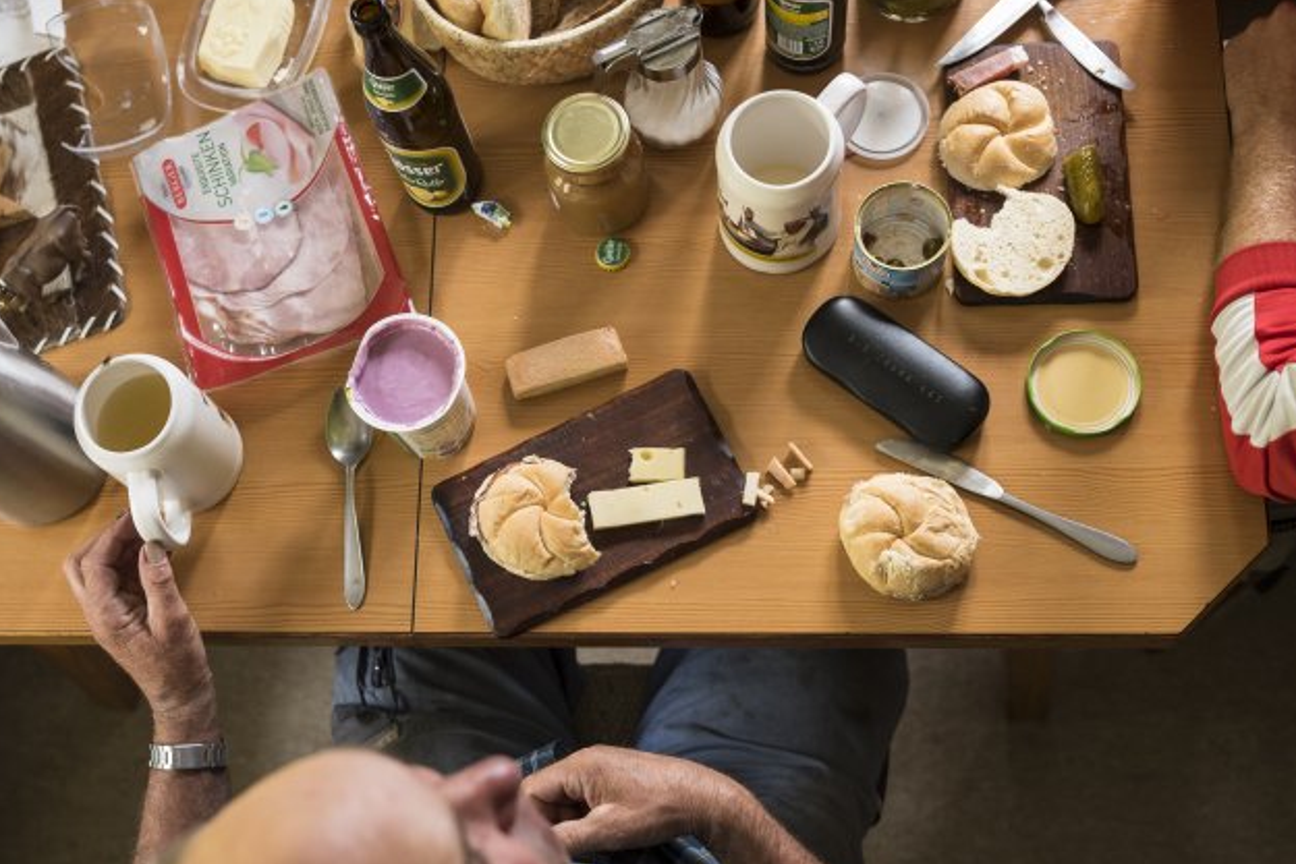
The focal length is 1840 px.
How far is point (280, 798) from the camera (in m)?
0.955
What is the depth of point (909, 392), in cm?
126.8
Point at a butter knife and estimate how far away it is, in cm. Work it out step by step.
Location: (1004, 498)
Edges: (882, 440), (1137, 560)
Size in the image = √((1137 - 882)² + (560 - 440)²) = 282 px
Actual size ≈ 19.3 cm
Distance = focal length × actual size / size in the image = 1840 × 19.3 / 282 = 125.9 cm
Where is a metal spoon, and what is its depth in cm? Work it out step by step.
Location: (349, 456)
Edges: (343, 388), (355, 608)
Size in the image = √((355 - 343)² + (608 - 388)²) = 220 px
Actual size ≈ 15.8 cm
Distance = focal length × actual size / size in the image = 1840 × 15.8 / 220 = 132.1 cm
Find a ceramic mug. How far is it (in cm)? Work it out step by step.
Location: (158, 442)
Edges: (106, 361), (202, 508)
Size in the image = √((202 - 106)² + (508 - 361)²) = 176 px
Actual size ≈ 12.1 cm
Distance = focal length × actual size / size in the image = 1840 × 12.1 / 176 = 126.5 cm
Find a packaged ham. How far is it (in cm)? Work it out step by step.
Location: (270, 237)
Edges: (262, 100), (274, 365)
Size in the image = √((274 - 262)² + (365 - 100)²) = 265 px
Actual size ≈ 20.0 cm
Distance = focal length × actual size / size in the image = 1840 × 20.0 / 265 = 138.9 cm
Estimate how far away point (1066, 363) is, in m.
1.285
